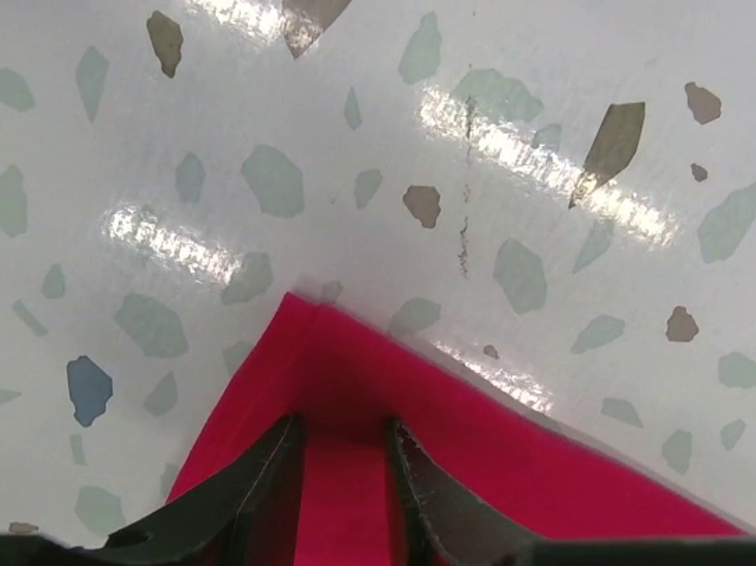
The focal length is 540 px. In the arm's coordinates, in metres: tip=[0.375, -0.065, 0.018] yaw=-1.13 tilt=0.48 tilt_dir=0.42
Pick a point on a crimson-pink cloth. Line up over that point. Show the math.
Crimson-pink cloth: pixel (318, 365)
Going straight down, the gripper lands at: (342, 420)
Offset right in the image ~ -0.006 m
Offset up in the image ~ 0.017 m
Image right, in the arm's axes = (cos(yaw), sin(yaw)) = (cos(-1.13), sin(-1.13)) = (0.427, -0.904)
Image up, in the arm's axes = (-sin(yaw), cos(yaw)) = (0.904, 0.427)
Move = offset right * image right + offset up * image up = -0.006 * (0.427, -0.904) + 0.017 * (0.904, 0.427) = (0.013, 0.013) m
New position = tip + move = (0.375, -0.065) + (0.013, 0.013) = (0.388, -0.052) m
Length of the move = sqrt(0.013**2 + 0.013**2) = 0.018 m
Lined up already (within 0.02 m)? 0.018 < 0.02, so yes
